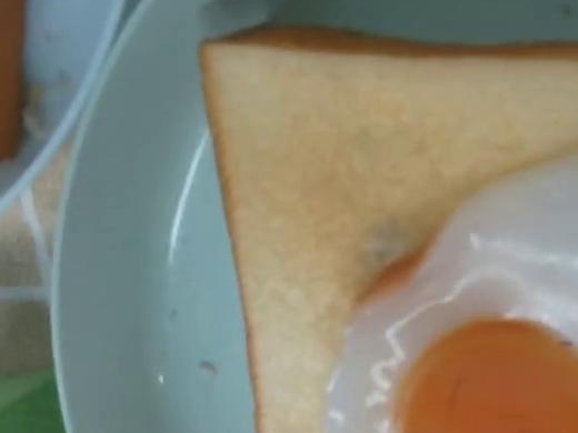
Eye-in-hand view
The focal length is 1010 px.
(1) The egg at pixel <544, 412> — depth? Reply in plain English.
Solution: It's roughly 12.8cm from the lens.
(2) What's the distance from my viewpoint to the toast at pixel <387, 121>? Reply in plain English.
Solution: I'd estimate 14.1cm.
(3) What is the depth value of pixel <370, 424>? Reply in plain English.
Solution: Maybe 15.8cm.
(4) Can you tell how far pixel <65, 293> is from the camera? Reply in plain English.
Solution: It's about 18.1cm away.
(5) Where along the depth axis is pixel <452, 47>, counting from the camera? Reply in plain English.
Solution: The depth is 14.0cm.
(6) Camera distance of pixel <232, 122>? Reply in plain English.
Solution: Its depth is about 15.4cm.
